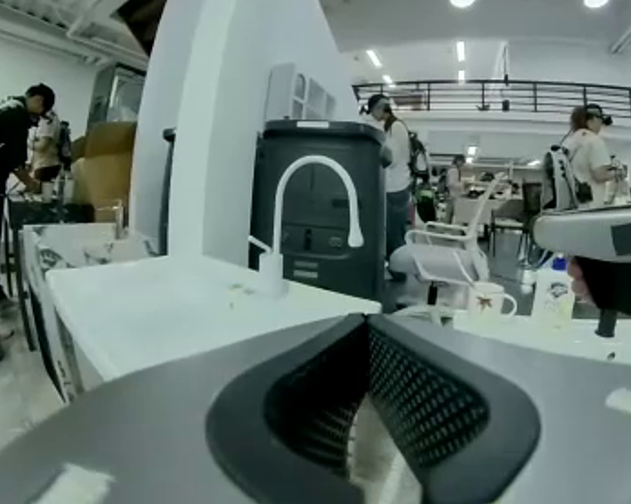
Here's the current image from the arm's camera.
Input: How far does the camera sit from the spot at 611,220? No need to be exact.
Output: approximately 11 cm
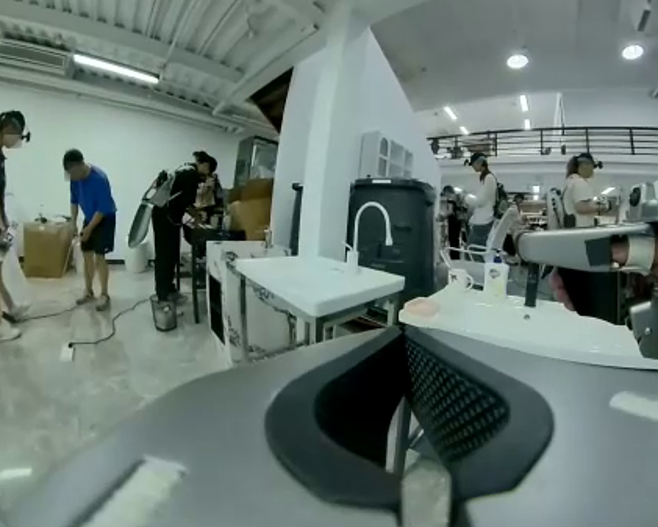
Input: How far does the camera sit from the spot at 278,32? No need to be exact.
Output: approximately 174 cm
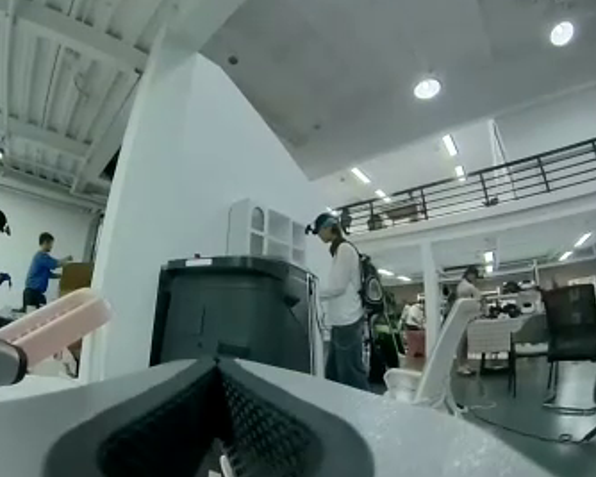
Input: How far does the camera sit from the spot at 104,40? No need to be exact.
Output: approximately 124 cm
